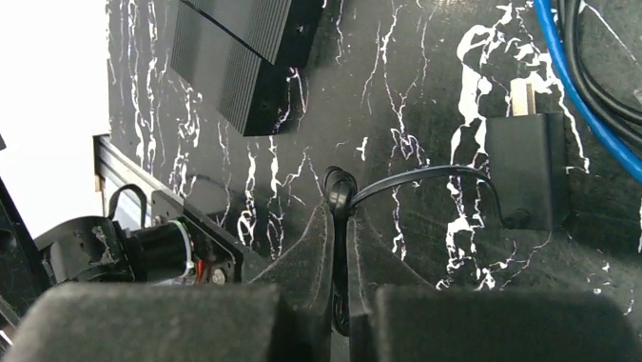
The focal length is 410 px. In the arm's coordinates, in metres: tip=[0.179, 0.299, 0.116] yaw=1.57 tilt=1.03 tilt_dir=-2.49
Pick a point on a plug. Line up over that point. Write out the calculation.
Plug: at (524, 134)
Going straight down, the gripper lands at: (477, 181)
Offset right in the image: about 0.031 m
Offset up in the image: about 0.027 m
Image right, in the arm's axes = (cos(yaw), sin(yaw)) = (cos(1.57), sin(1.57)) = (0.001, 1.000)
Image up, in the arm's axes = (-sin(yaw), cos(yaw)) = (-1.000, 0.001)
Move = offset right * image right + offset up * image up = 0.031 * (0.001, 1.000) + 0.027 * (-1.000, 0.001) = (-0.027, 0.031) m
Goal = tip + move = (0.179, 0.299) + (-0.027, 0.031) = (0.152, 0.330) m
Distance to move = sqrt((-0.027)^2 + 0.031^2) = 0.041 m
Already lined up (within 0.02 m)? 0.041 >= 0.02, so no
